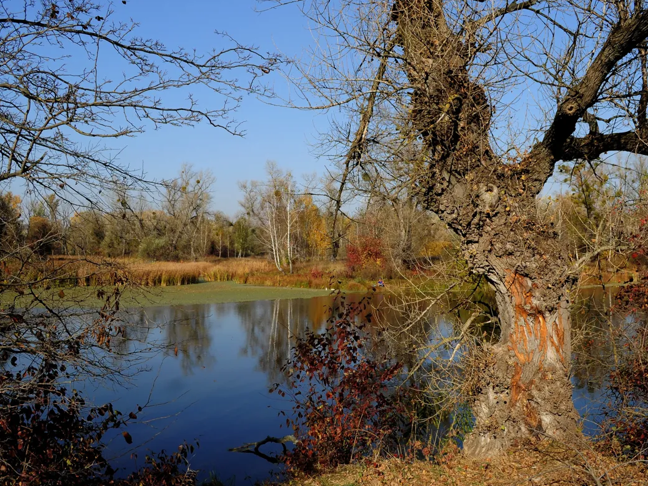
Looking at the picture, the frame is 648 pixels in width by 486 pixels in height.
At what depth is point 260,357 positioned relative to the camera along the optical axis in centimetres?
1334

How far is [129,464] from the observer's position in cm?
762

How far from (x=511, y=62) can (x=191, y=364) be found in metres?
9.76

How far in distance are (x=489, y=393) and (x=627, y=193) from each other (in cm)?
399

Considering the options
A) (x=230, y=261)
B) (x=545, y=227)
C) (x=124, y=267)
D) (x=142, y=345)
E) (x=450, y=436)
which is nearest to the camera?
(x=124, y=267)

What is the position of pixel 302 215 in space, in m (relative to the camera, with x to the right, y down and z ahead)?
(-1.74, -2.19, 45.38)

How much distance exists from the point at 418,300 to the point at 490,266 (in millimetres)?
1117

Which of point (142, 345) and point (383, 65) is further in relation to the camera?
point (142, 345)

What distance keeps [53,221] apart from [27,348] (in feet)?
3.76

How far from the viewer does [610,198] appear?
707 centimetres

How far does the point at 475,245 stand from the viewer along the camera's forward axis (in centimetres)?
609

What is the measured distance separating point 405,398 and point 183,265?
23.5 metres

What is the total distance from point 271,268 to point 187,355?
21.6 metres

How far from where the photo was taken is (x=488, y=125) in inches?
236

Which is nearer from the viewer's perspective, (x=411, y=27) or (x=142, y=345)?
(x=411, y=27)

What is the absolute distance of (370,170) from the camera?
6643 mm

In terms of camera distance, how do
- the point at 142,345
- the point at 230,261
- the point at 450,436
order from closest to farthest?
the point at 450,436, the point at 142,345, the point at 230,261

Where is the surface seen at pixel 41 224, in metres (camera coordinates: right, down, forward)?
(-2.34, -0.15, 4.75)

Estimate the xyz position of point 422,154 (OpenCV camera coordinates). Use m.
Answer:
(1.10, -0.98, 6.21)

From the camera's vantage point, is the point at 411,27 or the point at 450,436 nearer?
the point at 411,27

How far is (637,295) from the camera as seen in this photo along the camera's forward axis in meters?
7.50

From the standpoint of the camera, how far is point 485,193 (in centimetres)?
595

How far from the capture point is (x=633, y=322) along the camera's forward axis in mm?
6703
